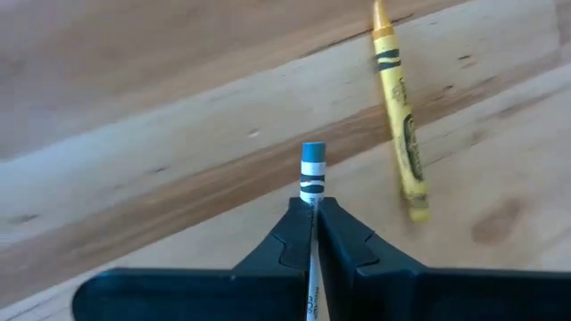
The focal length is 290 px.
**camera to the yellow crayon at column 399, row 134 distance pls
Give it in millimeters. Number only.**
124

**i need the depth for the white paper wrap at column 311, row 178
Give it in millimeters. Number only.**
104

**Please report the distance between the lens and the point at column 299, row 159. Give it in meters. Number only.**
0.119

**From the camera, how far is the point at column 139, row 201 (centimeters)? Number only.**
10.4

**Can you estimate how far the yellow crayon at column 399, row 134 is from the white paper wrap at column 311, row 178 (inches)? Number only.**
1.9

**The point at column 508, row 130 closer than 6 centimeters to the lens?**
No.

